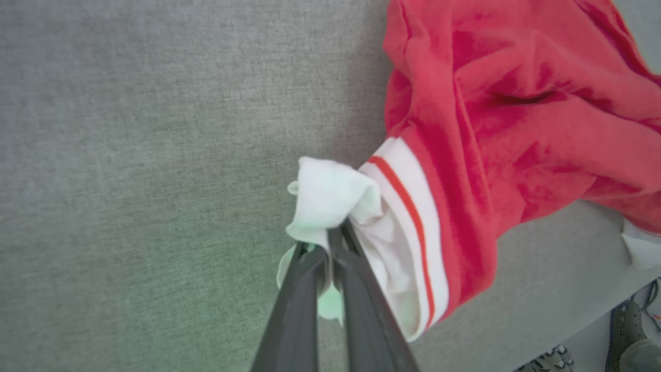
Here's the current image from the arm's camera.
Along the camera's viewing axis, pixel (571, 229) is nineteen centimetres out.
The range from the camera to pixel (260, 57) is twelve centimetres.
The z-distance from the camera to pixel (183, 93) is eleven centimetres.
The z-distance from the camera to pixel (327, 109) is fourteen centimetres.
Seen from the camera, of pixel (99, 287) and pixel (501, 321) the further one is pixel (501, 321).
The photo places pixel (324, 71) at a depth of thirteen centimetres.
